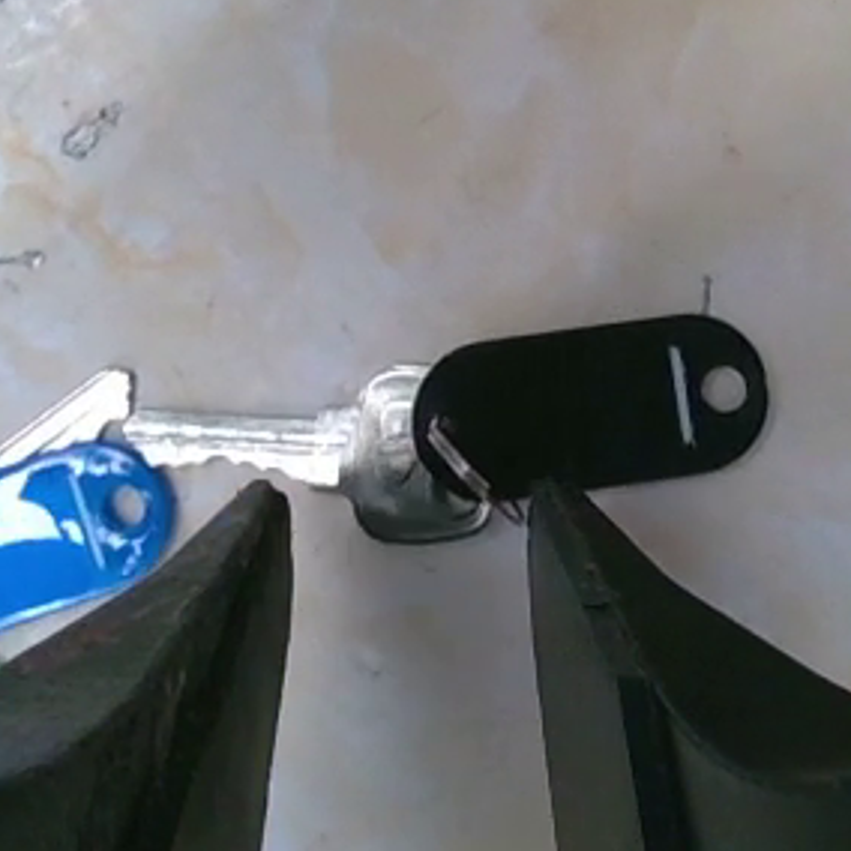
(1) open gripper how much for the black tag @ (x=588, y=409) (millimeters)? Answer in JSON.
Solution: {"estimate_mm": 21}
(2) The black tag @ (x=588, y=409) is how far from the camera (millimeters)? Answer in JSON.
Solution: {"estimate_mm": 161}
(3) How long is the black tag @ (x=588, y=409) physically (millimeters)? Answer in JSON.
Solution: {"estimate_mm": 48}
